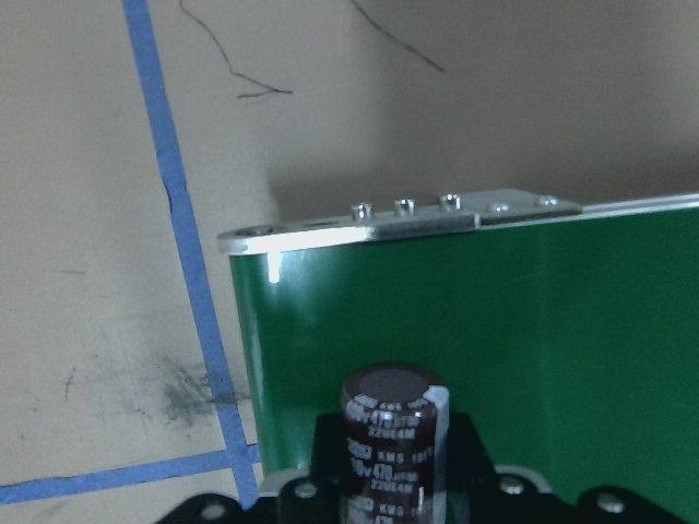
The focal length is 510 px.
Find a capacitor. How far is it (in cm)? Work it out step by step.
Pixel: (394, 403)
Edge pixels: (346, 443), (446, 443)
Span in the image = 446 - 346 = 100 px
True span ≈ 2.8 cm
Distance = focal length × true span / span in the image = 510 × 2.8 / 100 = 14.3 cm
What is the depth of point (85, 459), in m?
0.245
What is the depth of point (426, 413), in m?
0.137
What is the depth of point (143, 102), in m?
0.214
